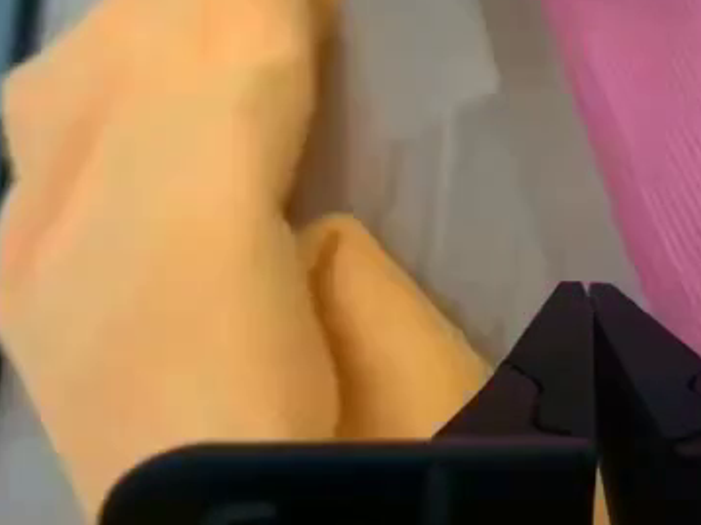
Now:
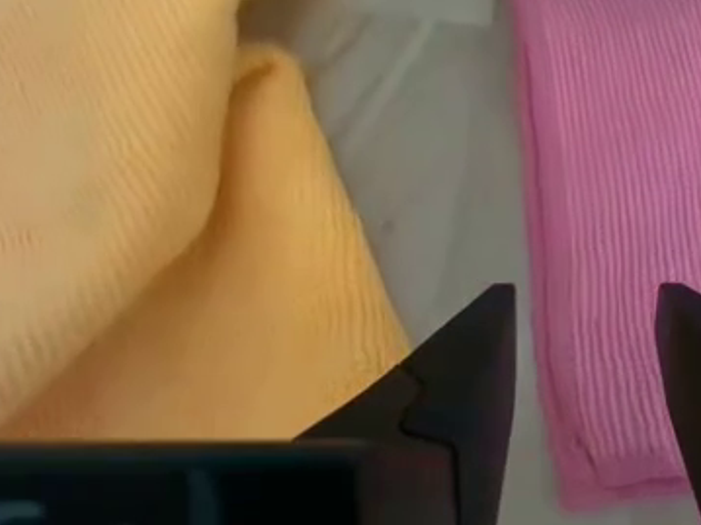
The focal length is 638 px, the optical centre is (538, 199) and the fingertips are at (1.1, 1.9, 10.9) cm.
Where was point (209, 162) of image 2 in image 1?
[319, 349]
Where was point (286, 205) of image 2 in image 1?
[397, 361]
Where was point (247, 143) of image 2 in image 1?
[342, 316]
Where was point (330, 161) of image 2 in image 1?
[420, 295]
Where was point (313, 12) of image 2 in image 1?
[352, 166]
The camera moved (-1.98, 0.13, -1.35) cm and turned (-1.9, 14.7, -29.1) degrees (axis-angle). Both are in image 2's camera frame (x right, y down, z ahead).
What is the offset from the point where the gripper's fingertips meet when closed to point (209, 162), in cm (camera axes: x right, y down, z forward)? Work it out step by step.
Same point in image 1: (319, 349)
Lens distortion: small
Corrected for the turn = (319, 349) rotated by (1.9, -14.7, 29.1) degrees = (72, 160)
Disparity in x = 72 − 209 = -137 px
Pixels from centre = 72 − 538 = -466 px
Depth = (focal length × move right − pixels from centre × move ahead) ÷ disparity = (638 × (-1.98) − (-466) × (-1.35)) ÷ (-137) = (-1263.24 − 629.1) ÷ (-137) = -1892.34 ÷ (-137) = 13.8 cm
Right of the camera = (x − centre x) × depth ÷ focal length = (209 − 538) × 13.8 ÷ 638 = -7.1 cm
Down from the camera = (y − centre y) × depth ÷ focal length = (162 − 199) × 13.8 ÷ 638 = -0.8 cm
Offset = (right, down, depth) − fingertips = (-7.1, -0.8, 13.8) − (1.1, 1.9, 10.9) = (-8.2, -2.7, 2.9) cm
If I closed now, would that point be between the fingertips? no
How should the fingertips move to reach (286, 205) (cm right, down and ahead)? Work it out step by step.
Same point in image 1: (397, 361)
Lens distortion: small
Corrected for the turn = (397, 361) rotated by (1.9, -14.7, 29.1) degrees = (154, 214)
Disparity in x = 154 − 286 = -132 px
Pixels from centre = 154 − 538 = -384 px
Depth = (focal length × move right − pixels from centre × move ahead) ÷ disparity = (638 × (-1.98) − (-384) × (-1.35)) ÷ (-132) = (-1263.24 − 518.4) ÷ (-132) = -1781.64 ÷ (-132) = 13.5 cm
Right of the camera = (x − centre x) × depth ÷ focal length = (286 − 538) × 13.5 ÷ 638 = -5.3 cm
Down from the camera = (y − centre y) × depth ÷ focal length = (205 − 199) × 13.5 ÷ 638 = 0.1 cm
Offset = (right, down, depth) − fingertips = (-5.3, 0.1, 13.5) − (1.1, 1.9, 10.9) = (-6.4, -1.8, 2.6) cm
If I closed now, would that point be between the fingertips? no
